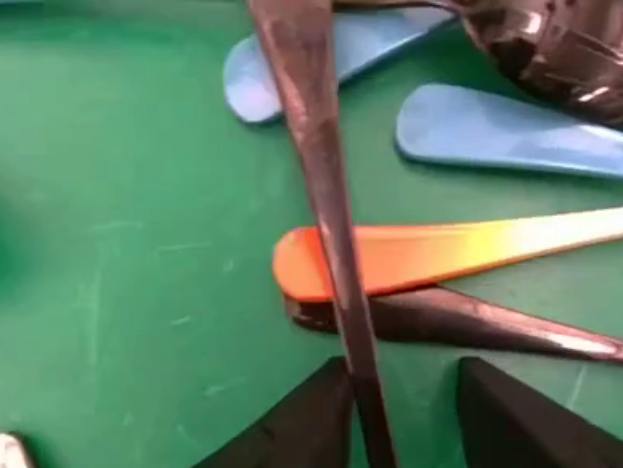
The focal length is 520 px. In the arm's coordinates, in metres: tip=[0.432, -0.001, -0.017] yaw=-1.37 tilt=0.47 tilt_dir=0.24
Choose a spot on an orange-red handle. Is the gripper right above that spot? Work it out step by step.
Orange-red handle: at (482, 250)
Where the gripper would land: (408, 382)
Offset right in the picture ≈ 0.012 m
Offset up in the picture ≈ 0.023 m
Picture right, in the arm's axes = (cos(yaw), sin(yaw)) = (cos(-1.37), sin(-1.37)) = (0.199, -0.980)
Picture up, in the arm's axes = (-sin(yaw), cos(yaw)) = (0.980, 0.199)
Move = offset right * picture right + offset up * picture up = 0.012 * (0.199, -0.980) + 0.023 * (0.980, 0.199) = (0.025, -0.007) m
Target = tip + move = (0.432, -0.001) + (0.025, -0.007) = (0.457, -0.008) m
Length of the move = sqrt(0.025^2 + (-0.007)^2) = 0.026 m
Lined up (within 0.02 m)? 0.026 >= 0.02, so no
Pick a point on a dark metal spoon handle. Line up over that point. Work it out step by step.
Dark metal spoon handle: at (326, 242)
Where the gripper would land: (408, 382)
Offset right in the picture ≈ -0.015 m
Offset up in the picture ≈ 0.025 m
Picture right, in the arm's axes = (cos(yaw), sin(yaw)) = (cos(-1.37), sin(-1.37)) = (0.199, -0.980)
Picture up, in the arm's axes = (-sin(yaw), cos(yaw)) = (0.980, 0.199)
Move = offset right * picture right + offset up * picture up = -0.015 * (0.199, -0.980) + 0.025 * (0.980, 0.199) = (0.022, 0.020) m
Target = tip + move = (0.432, -0.001) + (0.022, 0.020) = (0.454, 0.019) m
Length of the move = sqrt(0.022^2 + 0.020^2) = 0.030 m
Lined up before moving (within 0.02 m)? 0.030 >= 0.02, so no
